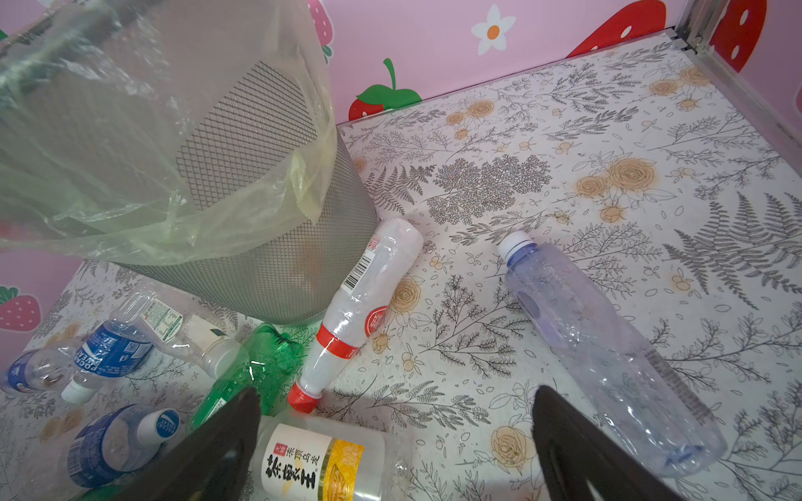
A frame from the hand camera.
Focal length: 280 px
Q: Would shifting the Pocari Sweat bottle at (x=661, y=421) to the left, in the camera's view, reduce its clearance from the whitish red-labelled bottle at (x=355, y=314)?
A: Yes.
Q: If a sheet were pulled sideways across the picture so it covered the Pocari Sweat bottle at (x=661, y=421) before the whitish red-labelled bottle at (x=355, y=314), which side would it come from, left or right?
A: Right.
